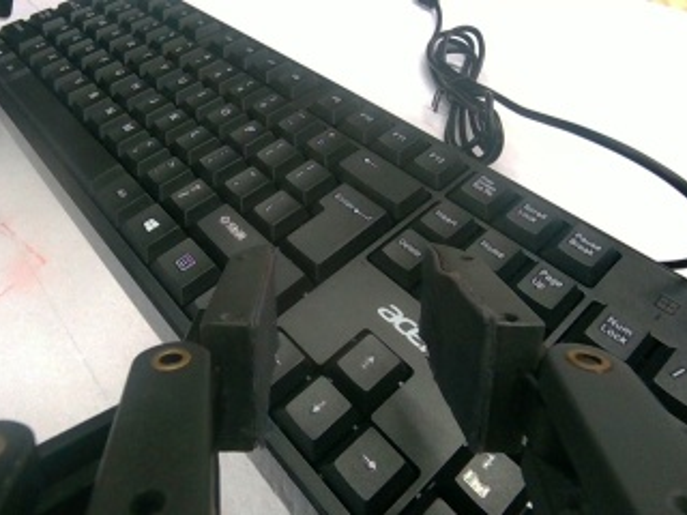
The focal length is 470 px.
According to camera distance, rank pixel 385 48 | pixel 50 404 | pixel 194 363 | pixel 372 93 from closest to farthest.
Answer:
pixel 194 363 < pixel 50 404 < pixel 372 93 < pixel 385 48

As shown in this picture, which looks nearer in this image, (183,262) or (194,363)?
(194,363)

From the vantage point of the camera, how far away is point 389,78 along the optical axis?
26.4 centimetres

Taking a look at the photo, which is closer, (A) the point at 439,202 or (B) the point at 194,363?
(B) the point at 194,363

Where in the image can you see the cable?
(475, 95)

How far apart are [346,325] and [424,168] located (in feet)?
0.23

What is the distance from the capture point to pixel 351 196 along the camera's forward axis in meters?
0.17

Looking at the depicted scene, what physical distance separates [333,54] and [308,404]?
0.23m

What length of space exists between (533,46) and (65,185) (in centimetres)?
26.9

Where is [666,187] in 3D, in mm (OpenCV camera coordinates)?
(138, -30, 209)

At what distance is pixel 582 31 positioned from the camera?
0.983 feet

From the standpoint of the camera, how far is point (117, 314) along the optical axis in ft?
0.54

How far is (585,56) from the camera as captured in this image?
0.918 feet

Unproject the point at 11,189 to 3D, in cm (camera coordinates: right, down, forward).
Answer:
(-15.6, -3.2, 20.7)

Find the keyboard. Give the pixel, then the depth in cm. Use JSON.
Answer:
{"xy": [284, 183], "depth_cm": 17.8}

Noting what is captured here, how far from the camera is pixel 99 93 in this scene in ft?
0.72

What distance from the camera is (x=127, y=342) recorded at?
0.16 m

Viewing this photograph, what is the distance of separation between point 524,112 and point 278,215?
0.10 metres

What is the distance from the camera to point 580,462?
2.28 inches
